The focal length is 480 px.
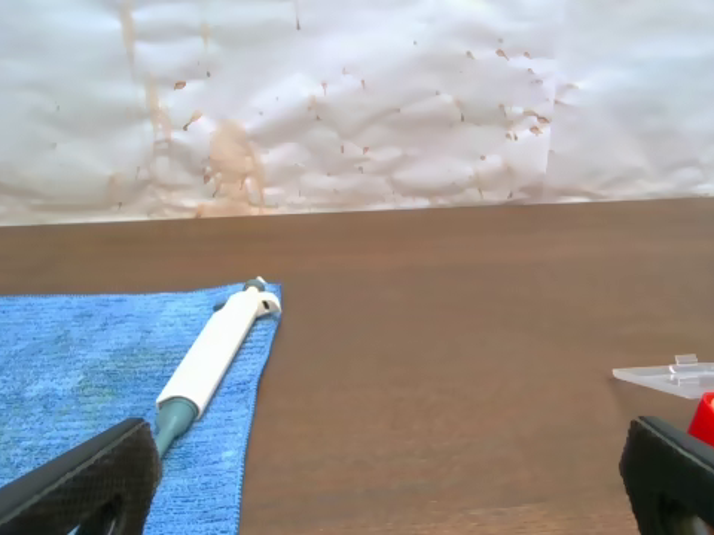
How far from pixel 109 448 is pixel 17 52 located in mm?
606

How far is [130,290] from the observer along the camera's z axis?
1.542 ft

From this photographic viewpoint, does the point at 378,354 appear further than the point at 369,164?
No

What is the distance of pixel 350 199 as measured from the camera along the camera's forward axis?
0.621 m

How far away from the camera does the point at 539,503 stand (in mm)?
262

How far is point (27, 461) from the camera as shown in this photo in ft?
0.979

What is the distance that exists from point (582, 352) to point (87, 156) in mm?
576

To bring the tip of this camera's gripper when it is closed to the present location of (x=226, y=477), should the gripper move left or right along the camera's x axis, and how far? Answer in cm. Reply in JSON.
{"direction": "left", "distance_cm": 8.0}

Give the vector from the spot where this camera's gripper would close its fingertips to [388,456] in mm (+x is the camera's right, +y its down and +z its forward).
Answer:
(15, 80, 197)

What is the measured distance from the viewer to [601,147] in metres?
0.601

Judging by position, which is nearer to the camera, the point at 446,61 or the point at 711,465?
the point at 711,465

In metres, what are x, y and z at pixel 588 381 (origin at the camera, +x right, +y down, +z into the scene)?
(0.168, 0.083, 0.341)

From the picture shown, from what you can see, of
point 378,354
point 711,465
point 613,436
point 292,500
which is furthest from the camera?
point 378,354

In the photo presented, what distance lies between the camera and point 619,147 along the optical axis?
60.3 cm

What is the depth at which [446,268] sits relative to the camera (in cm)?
48.9

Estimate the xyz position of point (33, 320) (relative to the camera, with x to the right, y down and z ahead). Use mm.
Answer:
(-279, 46, 426)

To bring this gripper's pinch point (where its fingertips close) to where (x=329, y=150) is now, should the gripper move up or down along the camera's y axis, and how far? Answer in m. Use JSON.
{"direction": "up", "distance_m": 0.179}

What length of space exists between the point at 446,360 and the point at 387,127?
322 mm

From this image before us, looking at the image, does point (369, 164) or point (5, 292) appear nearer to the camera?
point (5, 292)

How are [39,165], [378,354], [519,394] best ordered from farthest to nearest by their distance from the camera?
[39,165] > [378,354] > [519,394]

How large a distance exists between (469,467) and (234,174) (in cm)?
45.0

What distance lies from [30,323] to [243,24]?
364mm

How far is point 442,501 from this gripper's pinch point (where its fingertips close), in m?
0.199

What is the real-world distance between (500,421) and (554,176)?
40.7cm

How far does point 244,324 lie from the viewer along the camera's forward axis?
39.3 cm

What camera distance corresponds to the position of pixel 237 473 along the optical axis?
0.283m

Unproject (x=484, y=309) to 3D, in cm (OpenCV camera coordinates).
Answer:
(11.3, 3.8, 42.3)
